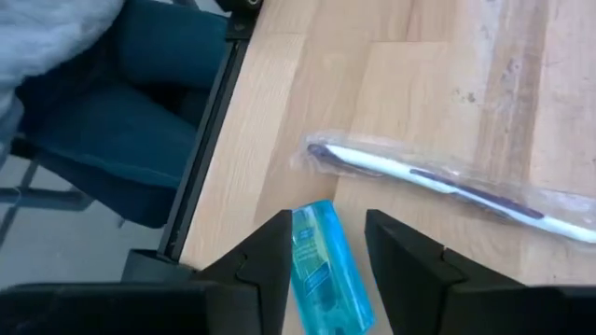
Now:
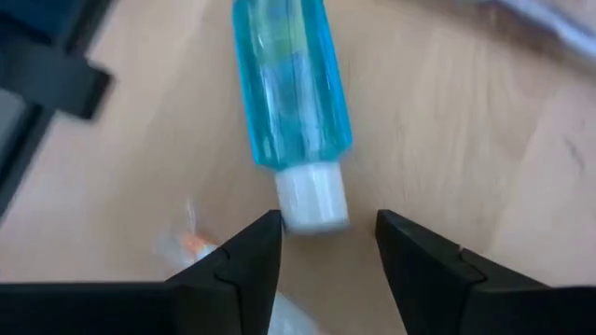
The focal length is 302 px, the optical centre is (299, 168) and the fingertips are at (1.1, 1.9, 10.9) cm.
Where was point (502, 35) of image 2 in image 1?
[471, 215]
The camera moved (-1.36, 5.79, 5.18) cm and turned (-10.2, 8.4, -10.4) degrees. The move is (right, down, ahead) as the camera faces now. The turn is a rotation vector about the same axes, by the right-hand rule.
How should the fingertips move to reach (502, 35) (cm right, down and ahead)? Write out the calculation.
Same point in image 1: (471, 215)
Lens distortion: small
Without the rotation = (471, 215) rotated by (10.2, -8.4, 10.4) degrees = (409, 184)
Disparity in y = 184 − 35 = 149 px
Pixels from centre = 184 − 168 = 16 px
Depth = (focal length × move down − pixels from centre × move ahead) ÷ disparity = (302 × 5.79 − 16 × 5.18) ÷ 149 = (1748.58 − 82.88) ÷ 149 = 1665.7 ÷ 149 = 11.2 cm
Right of the camera = (x − centre x) × depth ÷ focal length = (502 − 299) × 11.2 ÷ 302 = 7.5 cm
Down from the camera = (y − centre y) × depth ÷ focal length = (35 − 168) × 11.2 ÷ 302 = -4.9 cm
From the fingertips = (right, down, depth) − fingertips = (7.5, -4.9, 11.2) − (1.1, 1.9, 10.9) = (6.4, -6.8, 0.3) cm
Between the fingers? no
